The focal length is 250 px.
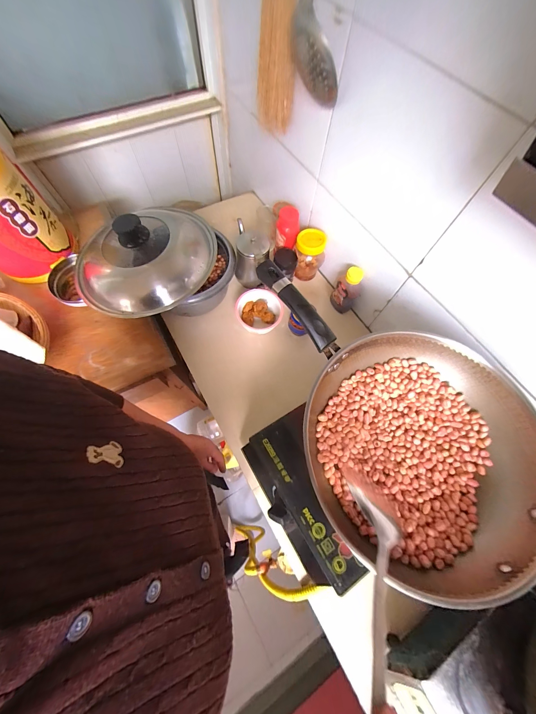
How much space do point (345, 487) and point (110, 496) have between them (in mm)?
317

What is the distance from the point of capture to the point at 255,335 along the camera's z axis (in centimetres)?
72.7

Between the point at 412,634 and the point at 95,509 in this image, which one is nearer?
the point at 95,509

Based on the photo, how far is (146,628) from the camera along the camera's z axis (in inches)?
6.98

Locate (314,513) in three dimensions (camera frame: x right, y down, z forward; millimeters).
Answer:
(84, 281, 457)

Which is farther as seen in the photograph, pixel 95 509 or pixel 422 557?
pixel 422 557

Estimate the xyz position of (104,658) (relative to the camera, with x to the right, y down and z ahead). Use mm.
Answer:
(-98, 180, 152)

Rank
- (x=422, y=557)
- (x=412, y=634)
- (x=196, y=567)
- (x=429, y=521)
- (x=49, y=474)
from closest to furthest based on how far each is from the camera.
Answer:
(x=49, y=474), (x=196, y=567), (x=422, y=557), (x=429, y=521), (x=412, y=634)

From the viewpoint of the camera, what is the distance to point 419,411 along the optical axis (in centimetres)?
45.3

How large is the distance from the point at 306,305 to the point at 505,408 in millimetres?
367

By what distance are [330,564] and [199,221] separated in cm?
81.7

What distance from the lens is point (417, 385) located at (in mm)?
455

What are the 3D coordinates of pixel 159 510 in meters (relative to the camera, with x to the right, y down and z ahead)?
(-0.098, 0.139, 0.229)

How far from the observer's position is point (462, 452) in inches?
16.80

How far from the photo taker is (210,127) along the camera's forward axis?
0.883 m

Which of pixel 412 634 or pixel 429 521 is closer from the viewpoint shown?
pixel 429 521

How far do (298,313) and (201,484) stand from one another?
0.920 ft

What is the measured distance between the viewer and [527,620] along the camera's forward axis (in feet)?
1.377

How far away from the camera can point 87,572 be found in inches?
6.45

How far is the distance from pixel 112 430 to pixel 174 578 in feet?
0.445

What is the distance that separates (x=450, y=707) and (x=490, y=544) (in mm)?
246

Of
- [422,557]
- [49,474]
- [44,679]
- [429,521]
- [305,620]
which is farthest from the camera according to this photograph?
[305,620]

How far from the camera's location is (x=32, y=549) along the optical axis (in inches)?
5.81
